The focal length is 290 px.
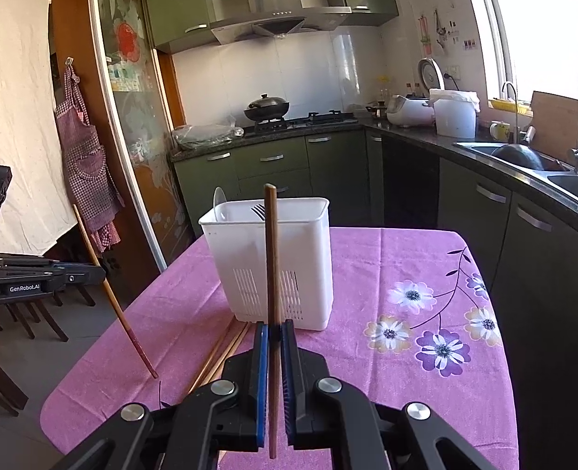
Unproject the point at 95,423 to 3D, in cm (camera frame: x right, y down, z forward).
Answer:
(-23.7, 22.8, 23.4)

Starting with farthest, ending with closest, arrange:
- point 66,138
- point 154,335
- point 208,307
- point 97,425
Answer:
point 66,138
point 208,307
point 154,335
point 97,425

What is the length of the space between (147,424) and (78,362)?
42.6 cm

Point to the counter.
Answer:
[388,402]

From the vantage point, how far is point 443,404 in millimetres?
224

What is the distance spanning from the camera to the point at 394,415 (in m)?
0.07

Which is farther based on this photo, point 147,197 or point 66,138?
point 147,197

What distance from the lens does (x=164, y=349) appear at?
350 millimetres

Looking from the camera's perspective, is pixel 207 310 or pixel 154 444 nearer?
pixel 154 444

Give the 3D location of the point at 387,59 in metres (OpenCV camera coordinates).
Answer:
(0.831, -1.463, 1.952)

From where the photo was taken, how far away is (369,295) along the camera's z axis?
1.306 ft

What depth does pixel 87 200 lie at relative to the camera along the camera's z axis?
114.3cm

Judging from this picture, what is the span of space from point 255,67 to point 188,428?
239.9 cm

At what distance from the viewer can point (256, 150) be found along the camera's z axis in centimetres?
176.7

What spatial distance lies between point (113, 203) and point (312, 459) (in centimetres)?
144.7

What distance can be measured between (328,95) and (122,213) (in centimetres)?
176.8

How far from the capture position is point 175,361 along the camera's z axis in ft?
1.08

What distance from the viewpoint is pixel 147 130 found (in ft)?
4.85
